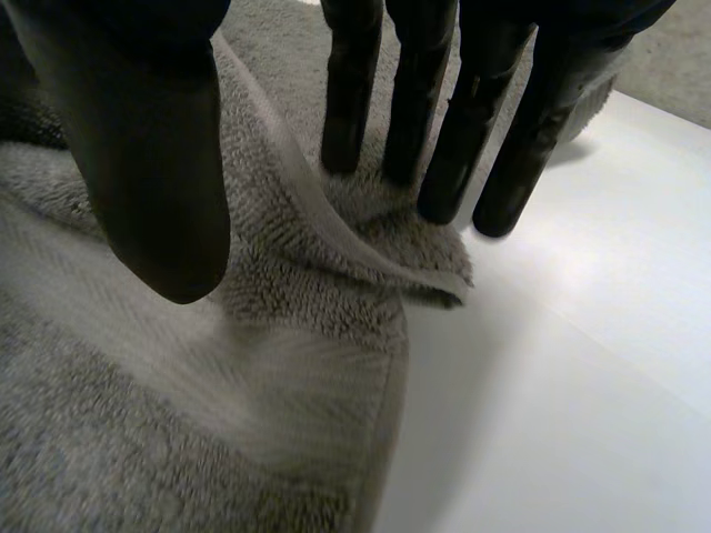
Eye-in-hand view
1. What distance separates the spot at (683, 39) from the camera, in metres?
0.540 metres
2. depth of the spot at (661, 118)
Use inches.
21.2 inches
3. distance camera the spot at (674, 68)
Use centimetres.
55.5 centimetres
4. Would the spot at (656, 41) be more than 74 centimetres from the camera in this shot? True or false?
false
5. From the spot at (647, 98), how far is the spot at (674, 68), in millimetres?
43 millimetres
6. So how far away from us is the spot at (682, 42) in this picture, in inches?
21.3 inches
